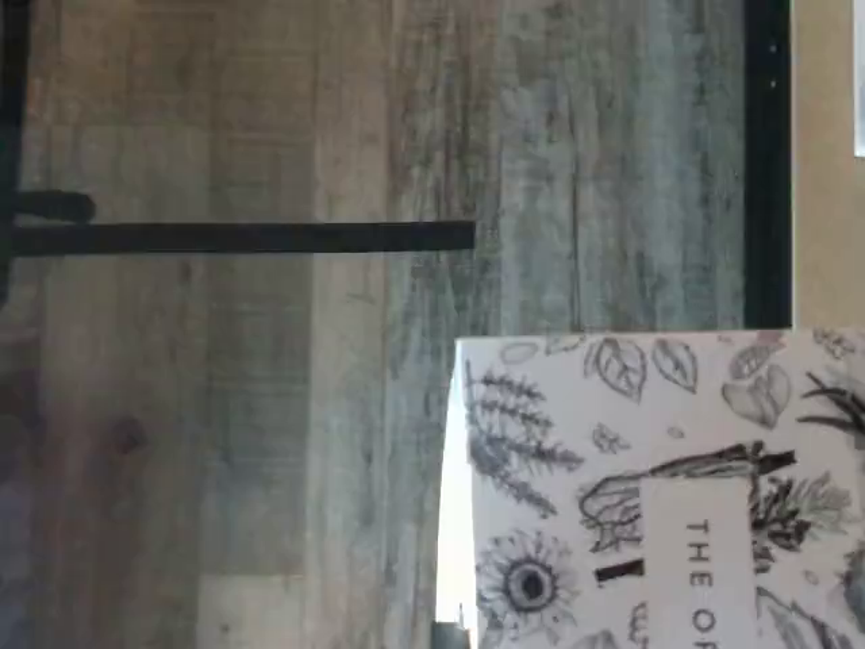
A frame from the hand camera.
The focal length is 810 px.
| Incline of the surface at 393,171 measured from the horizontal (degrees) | 0 |
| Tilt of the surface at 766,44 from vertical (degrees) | 2 |
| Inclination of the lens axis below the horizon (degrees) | 84 |
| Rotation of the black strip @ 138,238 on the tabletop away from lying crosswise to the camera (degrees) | 1 |
